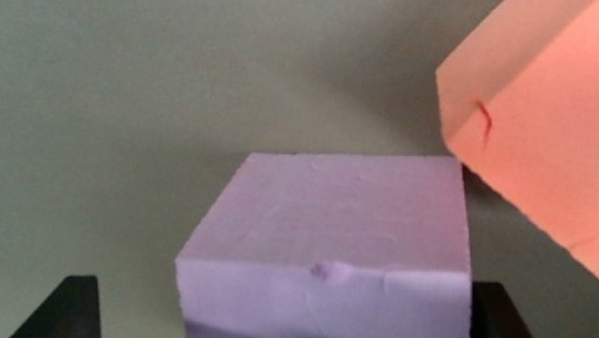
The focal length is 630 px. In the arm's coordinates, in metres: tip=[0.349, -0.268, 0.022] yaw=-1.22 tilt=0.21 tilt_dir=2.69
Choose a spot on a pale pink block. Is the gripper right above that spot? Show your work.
Pale pink block: at (328, 319)
Where the gripper would land: (285, 313)
Gap right in the image ≈ 0.017 m
Gap up in the image ≈ 0.019 m
Image right, in the arm's axes = (cos(yaw), sin(yaw)) = (cos(-1.22), sin(-1.22)) = (0.344, -0.939)
Image up, in the arm's axes = (-sin(yaw), cos(yaw)) = (0.939, 0.344)
Move = gap right × image right + gap up × image up = 0.017 × (0.344, -0.939) + 0.019 × (0.939, 0.344) = (0.024, -0.009) m
Goal = tip + move = (0.349, -0.268) + (0.024, -0.009) = (0.373, -0.277) m
Distance to move = √(0.024² + (-0.009)²) = 0.026 m
Lined up (within 0.02 m)? 0.026 ≥ 0.02, so no
